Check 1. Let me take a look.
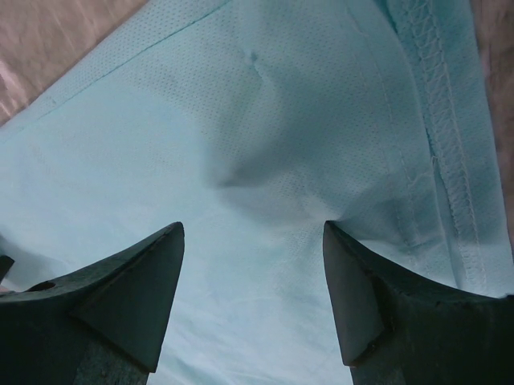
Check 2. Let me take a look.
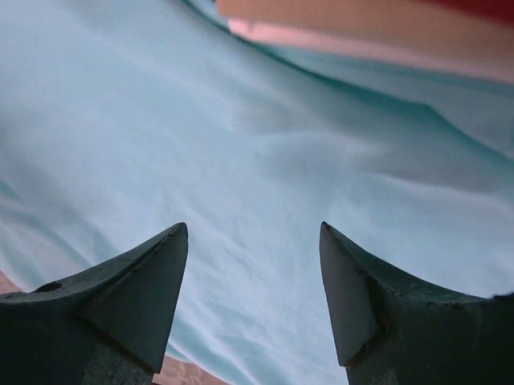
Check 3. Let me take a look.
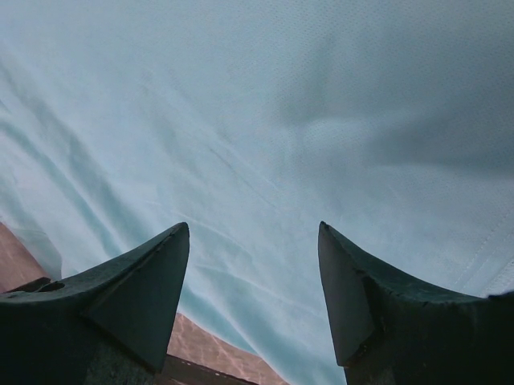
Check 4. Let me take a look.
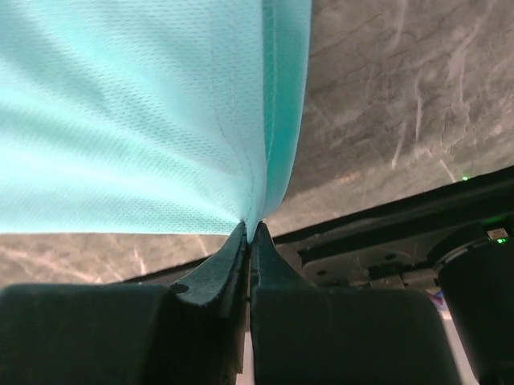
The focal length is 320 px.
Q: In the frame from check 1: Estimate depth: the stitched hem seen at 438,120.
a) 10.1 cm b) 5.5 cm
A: a
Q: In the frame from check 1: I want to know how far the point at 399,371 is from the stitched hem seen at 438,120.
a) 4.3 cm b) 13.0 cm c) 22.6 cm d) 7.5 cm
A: d
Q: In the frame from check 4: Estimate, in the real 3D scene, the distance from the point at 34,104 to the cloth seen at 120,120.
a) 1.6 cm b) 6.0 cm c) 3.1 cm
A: c
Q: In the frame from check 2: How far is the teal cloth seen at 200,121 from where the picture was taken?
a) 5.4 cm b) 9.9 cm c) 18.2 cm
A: c
